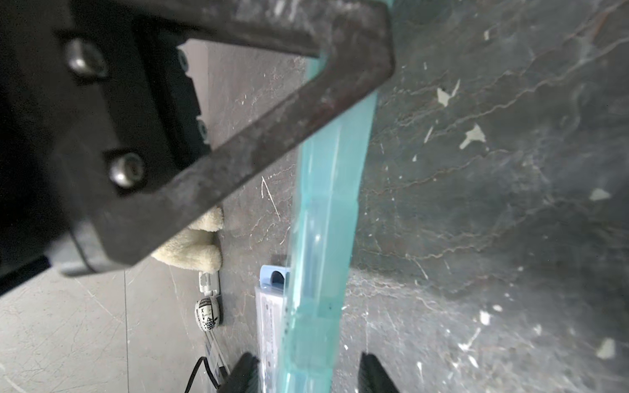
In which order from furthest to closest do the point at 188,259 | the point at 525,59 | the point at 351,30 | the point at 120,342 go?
1. the point at 120,342
2. the point at 188,259
3. the point at 525,59
4. the point at 351,30

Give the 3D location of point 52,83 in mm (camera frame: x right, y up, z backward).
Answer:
(-48, 19, -52)

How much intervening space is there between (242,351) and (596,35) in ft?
1.578

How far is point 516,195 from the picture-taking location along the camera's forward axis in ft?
0.363

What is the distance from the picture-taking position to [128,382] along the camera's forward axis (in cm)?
63.5

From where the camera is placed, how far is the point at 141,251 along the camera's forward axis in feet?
0.206

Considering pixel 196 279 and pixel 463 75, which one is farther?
pixel 196 279

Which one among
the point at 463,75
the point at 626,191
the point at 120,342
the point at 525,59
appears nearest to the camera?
the point at 626,191

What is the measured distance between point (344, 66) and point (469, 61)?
0.092 meters

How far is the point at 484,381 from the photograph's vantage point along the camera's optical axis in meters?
0.120

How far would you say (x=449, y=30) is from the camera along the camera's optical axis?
0.134 meters

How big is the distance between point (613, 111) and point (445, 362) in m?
0.114

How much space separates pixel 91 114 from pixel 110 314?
0.751 metres

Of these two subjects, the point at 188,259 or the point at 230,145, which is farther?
the point at 188,259

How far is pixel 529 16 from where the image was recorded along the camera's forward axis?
10.7 centimetres

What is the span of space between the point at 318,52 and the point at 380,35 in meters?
0.014

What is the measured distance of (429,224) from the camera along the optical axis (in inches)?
5.65

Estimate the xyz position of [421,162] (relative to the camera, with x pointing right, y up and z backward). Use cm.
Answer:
(5.5, 1.6, -14.8)

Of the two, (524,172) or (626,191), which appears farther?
(524,172)

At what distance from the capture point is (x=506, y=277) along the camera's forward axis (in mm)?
114

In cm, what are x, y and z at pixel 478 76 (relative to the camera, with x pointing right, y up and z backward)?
(7.0, 4.7, -12.3)

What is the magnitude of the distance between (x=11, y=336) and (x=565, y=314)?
33.33 inches

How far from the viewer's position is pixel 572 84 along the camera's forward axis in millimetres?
97
